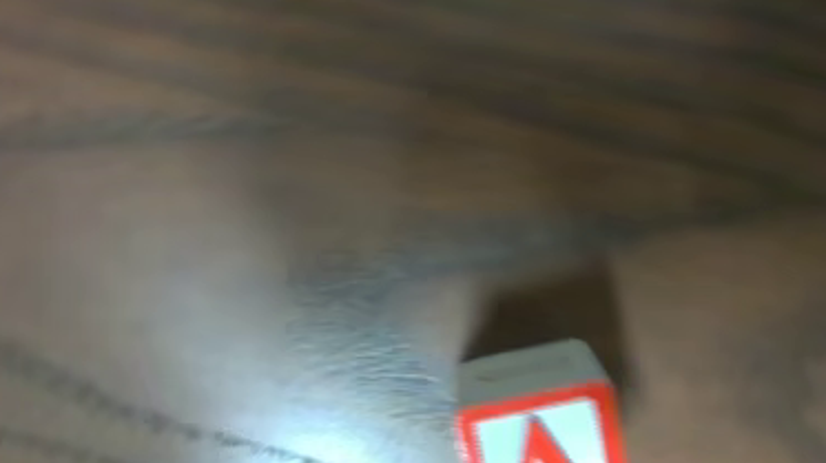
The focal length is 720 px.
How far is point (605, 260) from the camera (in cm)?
15.5
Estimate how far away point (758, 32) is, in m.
0.143
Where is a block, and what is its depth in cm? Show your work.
Position in the image: (539, 406)
Endpoints: (462, 458), (621, 428)
Apparent size = sqrt((621 - 462)**2 + (458 - 428)**2) = 162 px
Physical size ~ 3.0 cm
Distance = focal length * physical size / apparent size = 720 * 3.0 / 162 = 13.3 cm
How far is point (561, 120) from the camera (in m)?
0.148
